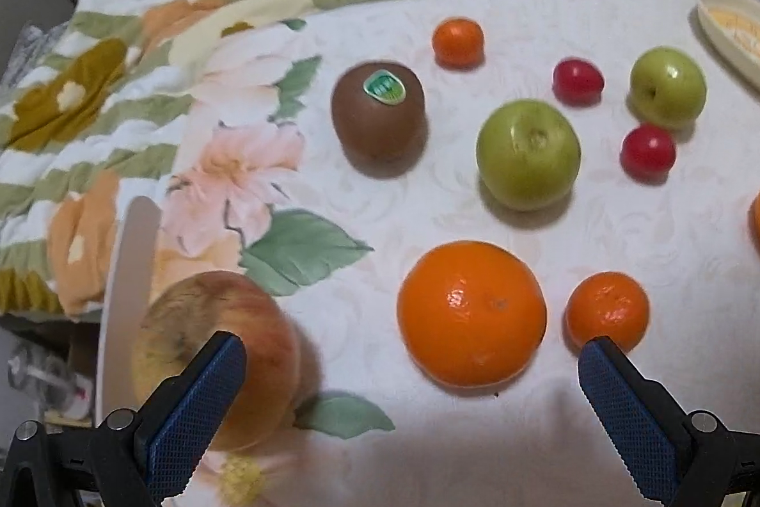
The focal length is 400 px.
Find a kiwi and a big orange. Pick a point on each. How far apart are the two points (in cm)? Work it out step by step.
Kiwi: at (379, 120), depth ≈ 19.3 cm
Big orange: at (472, 312), depth ≈ 13.1 cm
Gap across the image ≈ 9.0 cm
Depth gap = 19.3 - 13.1 = 6.2 cm
Total distance = √(gap across the image² + depth gap²) = √(9.0² + 6.2²) = 10.9 cm
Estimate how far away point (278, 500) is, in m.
0.14
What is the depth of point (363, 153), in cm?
20.1
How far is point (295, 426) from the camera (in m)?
0.15
